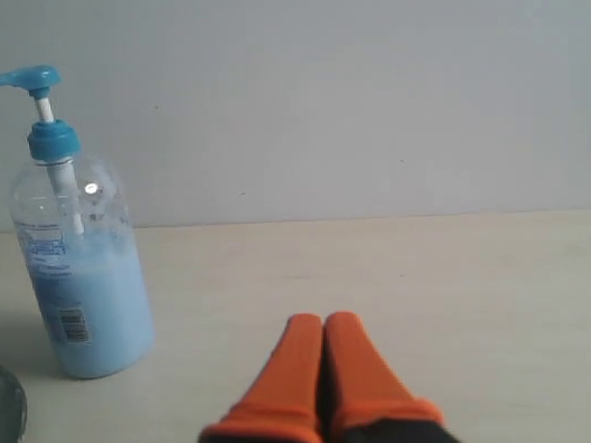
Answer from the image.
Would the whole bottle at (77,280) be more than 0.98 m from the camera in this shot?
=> nope
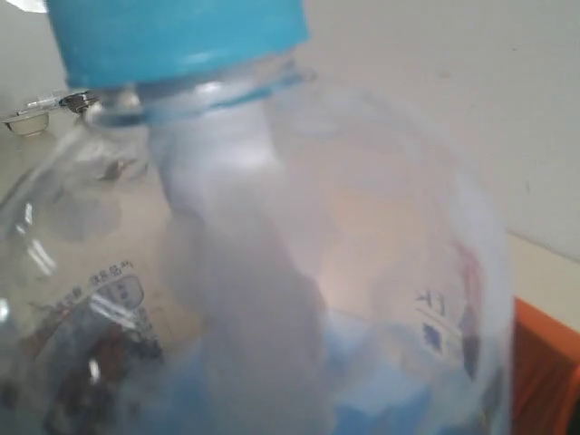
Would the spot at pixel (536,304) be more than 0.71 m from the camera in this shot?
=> nope
